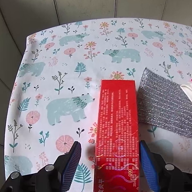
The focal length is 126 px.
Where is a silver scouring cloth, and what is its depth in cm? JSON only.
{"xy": [174, 107], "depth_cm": 15.1}
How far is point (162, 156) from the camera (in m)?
0.131
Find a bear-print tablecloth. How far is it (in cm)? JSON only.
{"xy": [62, 100], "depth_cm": 16.1}
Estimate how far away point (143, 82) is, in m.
0.167
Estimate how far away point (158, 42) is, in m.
0.229
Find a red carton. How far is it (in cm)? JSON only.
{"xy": [117, 136], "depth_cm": 11.4}
